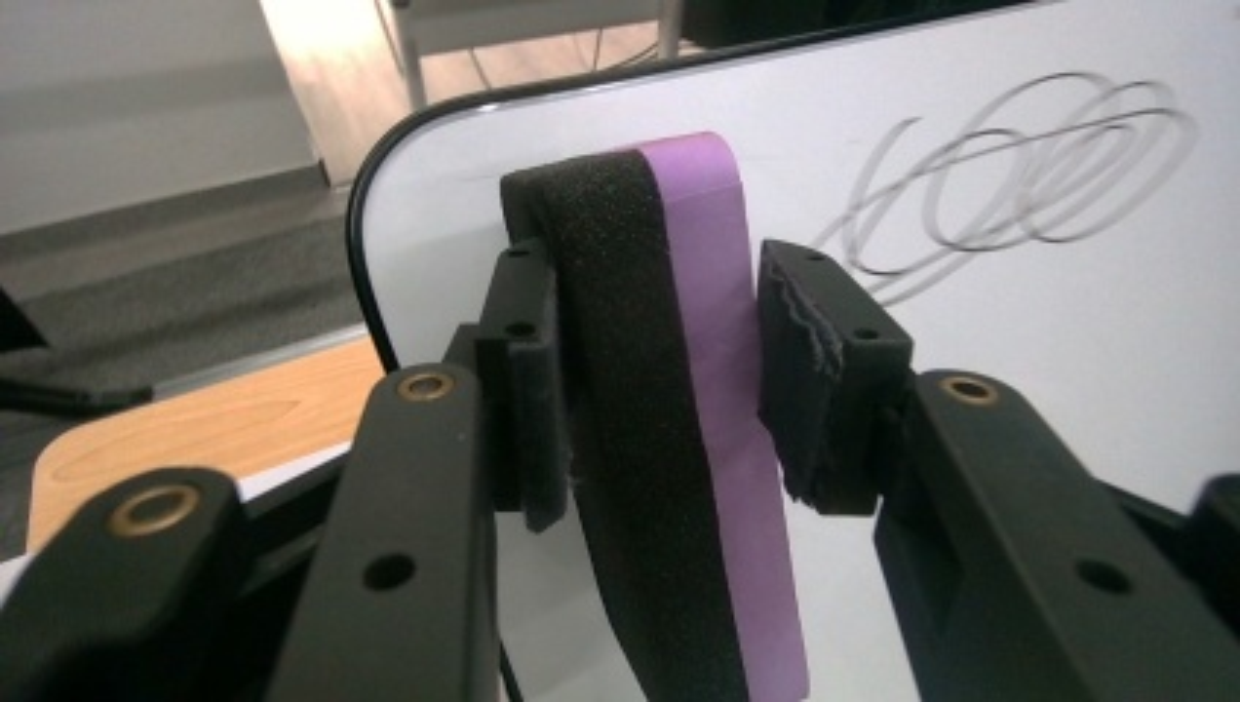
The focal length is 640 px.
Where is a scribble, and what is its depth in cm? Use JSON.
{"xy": [1109, 147], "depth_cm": 23.3}
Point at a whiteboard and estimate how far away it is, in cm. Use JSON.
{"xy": [992, 150], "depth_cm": 21.2}
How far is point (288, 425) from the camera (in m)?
0.396
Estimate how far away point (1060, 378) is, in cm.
24.1
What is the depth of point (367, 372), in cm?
42.9
